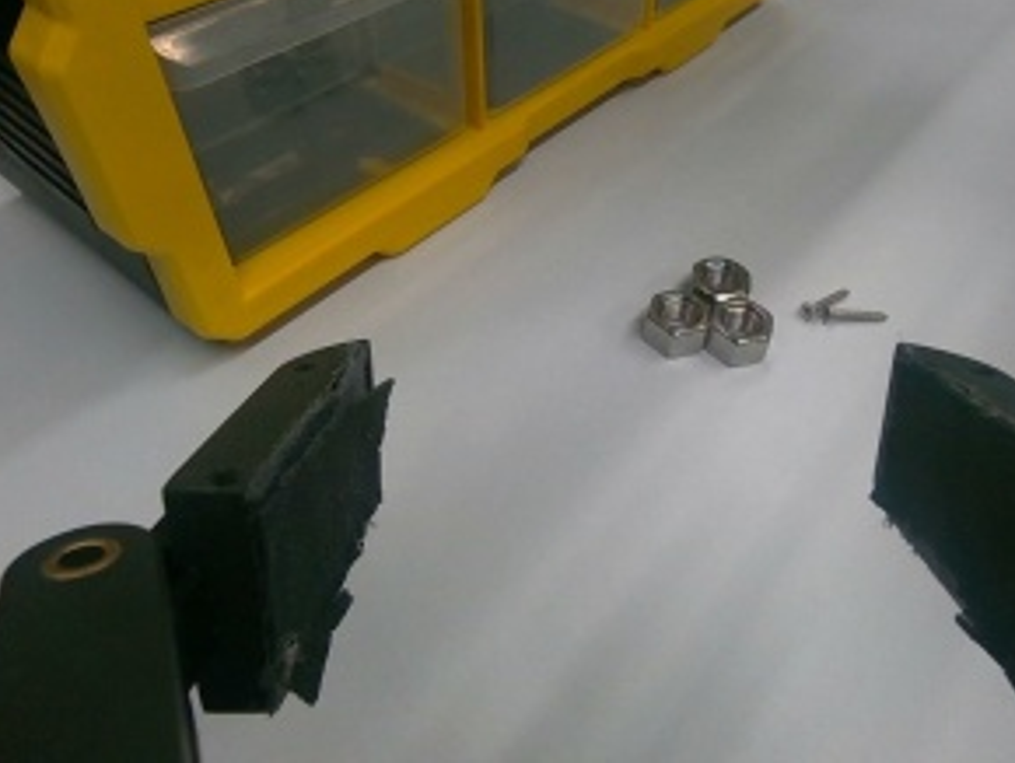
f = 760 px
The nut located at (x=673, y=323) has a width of 2.1 cm.
